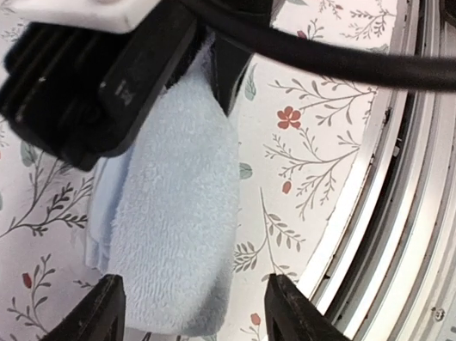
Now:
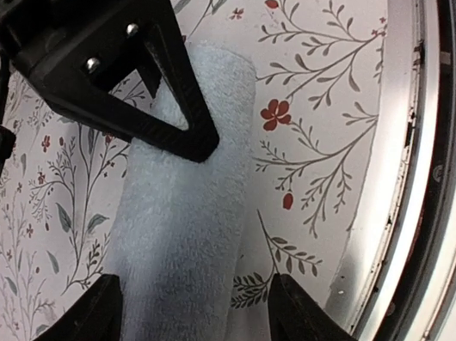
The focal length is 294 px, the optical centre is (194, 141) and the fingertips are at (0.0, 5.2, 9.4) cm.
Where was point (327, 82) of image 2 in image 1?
[331, 110]
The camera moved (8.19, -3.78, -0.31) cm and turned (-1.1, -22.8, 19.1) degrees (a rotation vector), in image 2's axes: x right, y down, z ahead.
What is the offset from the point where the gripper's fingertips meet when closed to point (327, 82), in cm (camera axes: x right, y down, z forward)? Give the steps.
In image 1: (331, 110)
Lens distortion: large, but it mostly cancels out here
Corrected for the turn = (331, 110) rotated by (1.1, 22.8, -19.1) degrees = (488, 12)
Disparity in x = 488 - 327 = 161 px
Pixels from centre = 488 - 194 = 294 px
Depth = (focal length * move right - pixels from centre * move ahead) / disparity = (294 * 8.19 - 294 * (-0.31)) / 161 = (2407.86 - (-91.14)) / 161 = 2499 / 161 = 15.5 cm
Right of the camera ~ 7.6 cm
Down from the camera ~ -3.4 cm
From the fingertips = (right, down, depth) - fingertips = (7.6, -3.4, 15.5) - (0.0, 5.2, 9.4) = (7.6, -8.6, 6.1) cm
Between the fingers? no
